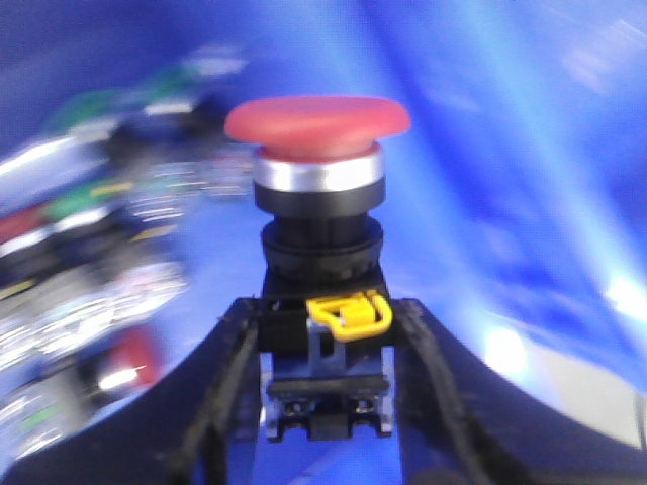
Please tell me the depth of the red button at <317, 119> as seen from the camera. (Unit: meters) A rough figure will do. In camera coordinates, the red button at <317, 119> has a depth of 0.10 meters.
Please tell me the depth of point <20, 424> as seen from the camera. (Unit: meters) A rough figure will do. In camera coordinates, point <20, 424> has a depth of 0.25 meters.
Please tell me the depth of point <350, 279> as seen from the camera. (Unit: meters) A rough figure will do. In camera coordinates, point <350, 279> has a depth of 0.11 meters.
Please tell me the depth of point <458, 414> as seen from the camera. (Unit: meters) A rough figure will do. In camera coordinates, point <458, 414> has a depth of 0.07 meters.
Please tell me the depth of point <338, 99> as seen from the camera. (Unit: meters) A rough figure will do. In camera coordinates, point <338, 99> has a depth of 0.11 meters.
Please tell me the depth of point <53, 329> as seen from the camera. (Unit: meters) A rough figure will do. In camera coordinates, point <53, 329> has a depth of 0.26 meters.
How far is point <53, 416> from where the picture was taken, in meters? A rough figure will do. Point <53, 416> appears at a camera distance of 0.26 meters.
